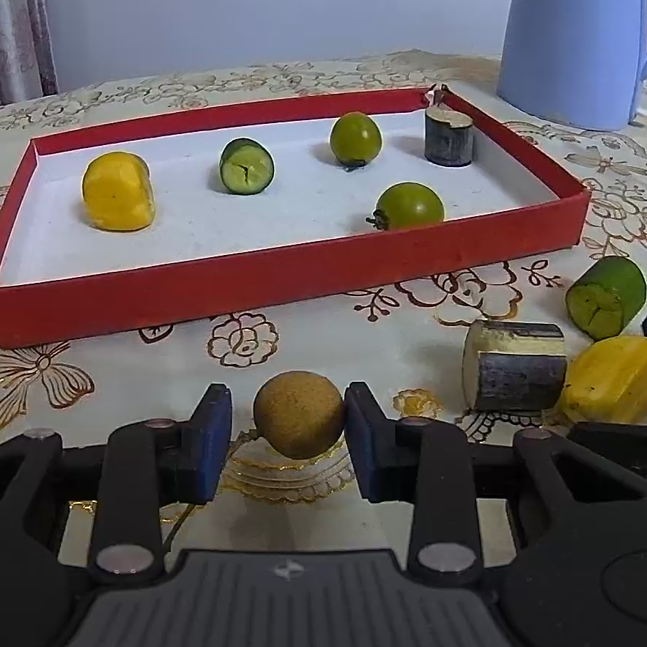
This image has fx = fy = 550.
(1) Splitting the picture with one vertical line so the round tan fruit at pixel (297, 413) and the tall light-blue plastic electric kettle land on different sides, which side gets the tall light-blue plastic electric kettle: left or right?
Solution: Right
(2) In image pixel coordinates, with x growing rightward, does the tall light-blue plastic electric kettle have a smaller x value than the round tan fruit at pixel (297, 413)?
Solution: No
